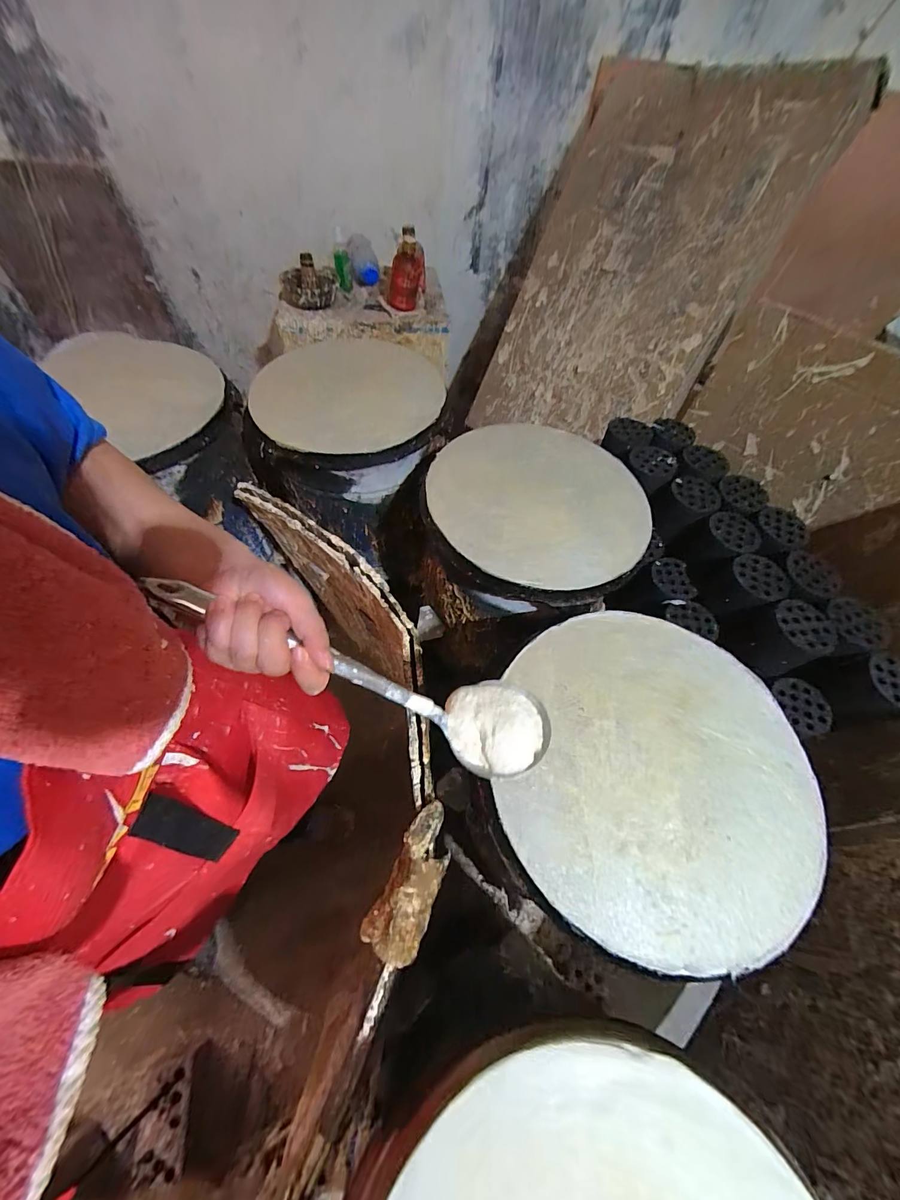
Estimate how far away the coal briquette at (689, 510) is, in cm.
84.5
